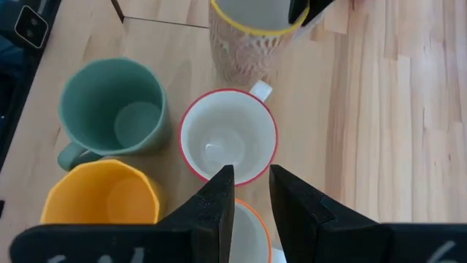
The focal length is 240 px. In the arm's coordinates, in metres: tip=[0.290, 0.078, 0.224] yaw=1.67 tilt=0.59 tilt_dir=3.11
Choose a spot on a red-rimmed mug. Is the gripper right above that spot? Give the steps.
Red-rimmed mug: pixel (224, 120)
Going straight down, the gripper lands at: (223, 183)
Gap right in the picture ≈ -0.009 m
Gap up in the picture ≈ 0.054 m
Picture right, in the arm's axes = (cos(yaw), sin(yaw)) = (cos(1.67), sin(1.67)) = (-0.099, 0.995)
Picture up, in the arm's axes = (-sin(yaw), cos(yaw)) = (-0.995, -0.099)
Move = gap right × picture right + gap up × picture up = -0.009 × (-0.099, 0.995) + 0.054 × (-0.995, -0.099) = (-0.053, -0.014) m
Goal = tip + move = (0.290, 0.078) + (-0.053, -0.014) = (0.237, 0.064) m
Length of the move = √((-0.053)² + (-0.014)²) = 0.055 m
Lined up (within 0.02 m)? 0.055 ≥ 0.02, so no
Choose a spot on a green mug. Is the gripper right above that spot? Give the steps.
Green mug: pixel (114, 109)
Going straight down, the gripper lands at: (223, 183)
Gap right in the picture ≈ -0.136 m
Gap up in the picture ≈ 0.084 m
Picture right, in the arm's axes = (cos(yaw), sin(yaw)) = (cos(1.67), sin(1.67)) = (-0.099, 0.995)
Picture up, in the arm's axes = (-sin(yaw), cos(yaw)) = (-0.995, -0.099)
Move = gap right × picture right + gap up × picture up = -0.136 × (-0.099, 0.995) + 0.084 × (-0.995, -0.099) = (-0.070, -0.144) m
Goal = tip + move = (0.290, 0.078) + (-0.070, -0.144) = (0.220, -0.066) m
Length of the move = √((-0.070)² + (-0.144)²) = 0.160 m
Lined up (within 0.02 m)? 0.160 ≥ 0.02, so no
